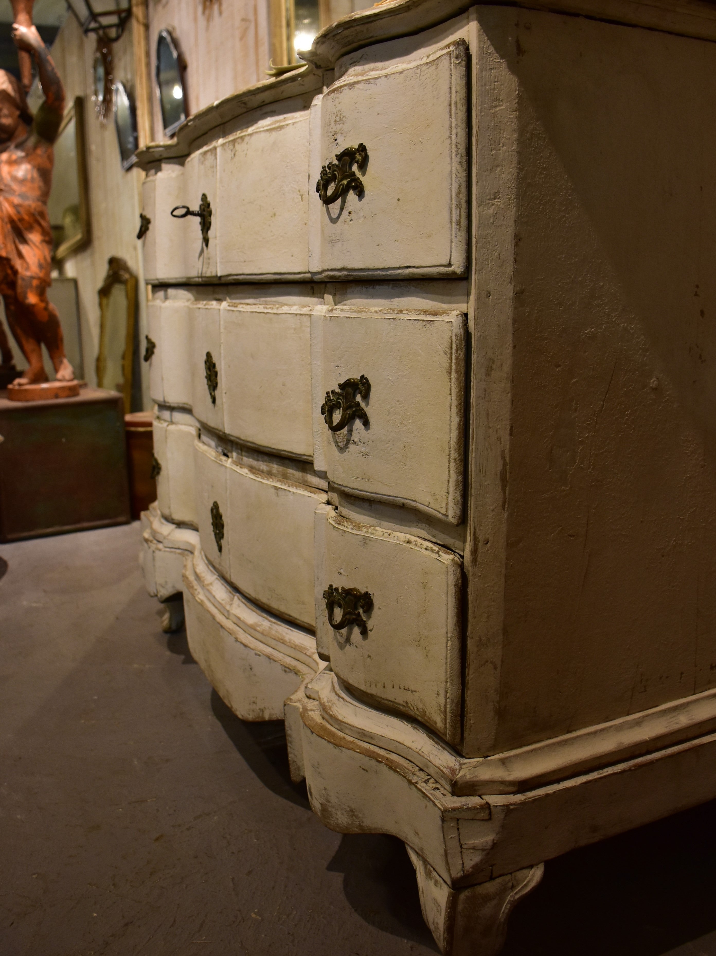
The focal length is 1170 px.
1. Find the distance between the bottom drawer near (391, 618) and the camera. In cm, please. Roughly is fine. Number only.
108
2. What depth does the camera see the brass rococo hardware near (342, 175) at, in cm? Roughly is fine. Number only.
104
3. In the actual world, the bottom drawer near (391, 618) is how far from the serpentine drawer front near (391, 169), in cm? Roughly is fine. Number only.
40
